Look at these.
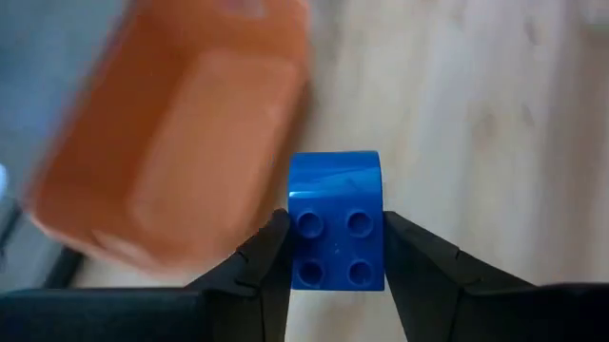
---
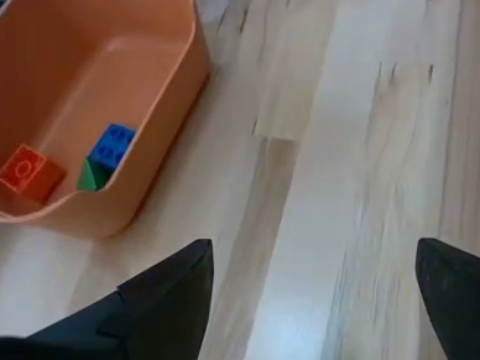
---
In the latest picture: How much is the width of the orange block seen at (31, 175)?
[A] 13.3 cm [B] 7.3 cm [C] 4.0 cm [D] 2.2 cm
[C]
